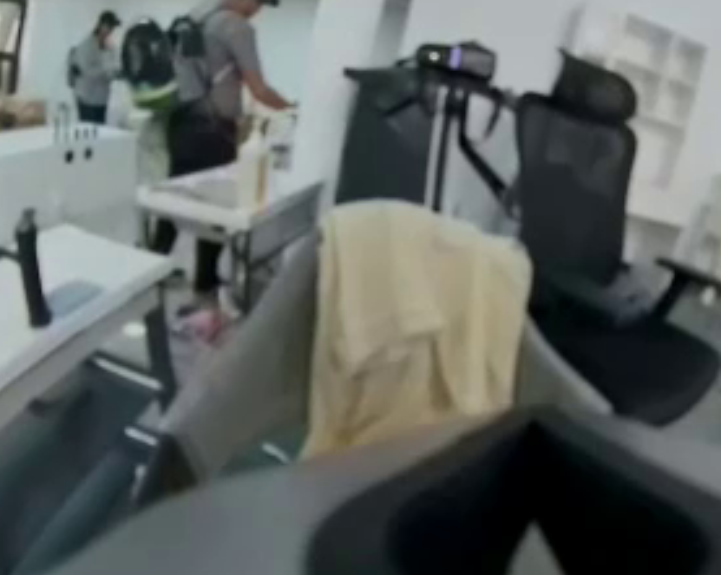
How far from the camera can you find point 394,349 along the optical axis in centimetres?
47.8

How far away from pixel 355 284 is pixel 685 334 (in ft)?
3.10

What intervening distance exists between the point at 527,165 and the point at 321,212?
1251 millimetres

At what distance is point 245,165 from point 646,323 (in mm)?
1330

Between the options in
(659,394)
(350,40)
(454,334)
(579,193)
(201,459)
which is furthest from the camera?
(350,40)

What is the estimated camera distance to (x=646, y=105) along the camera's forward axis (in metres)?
1.91

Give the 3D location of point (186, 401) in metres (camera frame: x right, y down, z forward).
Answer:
(-0.174, 0.112, 0.406)

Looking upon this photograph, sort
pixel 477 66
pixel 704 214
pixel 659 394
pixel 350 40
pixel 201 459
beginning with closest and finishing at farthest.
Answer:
pixel 201 459
pixel 659 394
pixel 477 66
pixel 350 40
pixel 704 214

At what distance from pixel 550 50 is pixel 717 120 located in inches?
56.86

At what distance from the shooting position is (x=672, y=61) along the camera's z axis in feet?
5.64

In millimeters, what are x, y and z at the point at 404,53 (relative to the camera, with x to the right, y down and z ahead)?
(195, -1511, 2307)

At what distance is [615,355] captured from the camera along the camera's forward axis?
2.555 feet

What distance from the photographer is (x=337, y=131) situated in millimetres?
1756

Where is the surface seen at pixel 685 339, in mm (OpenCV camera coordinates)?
(843, 181, 811)

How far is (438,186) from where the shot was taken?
4.474ft

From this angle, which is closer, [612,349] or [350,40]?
[612,349]

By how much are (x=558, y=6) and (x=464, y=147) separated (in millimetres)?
1716

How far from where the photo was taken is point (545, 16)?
6.501 ft

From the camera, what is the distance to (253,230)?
4.467ft

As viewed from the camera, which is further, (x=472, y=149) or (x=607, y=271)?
(x=472, y=149)

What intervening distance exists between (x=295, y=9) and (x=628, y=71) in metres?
4.22

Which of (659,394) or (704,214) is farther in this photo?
(704,214)

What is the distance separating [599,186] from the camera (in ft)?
2.99
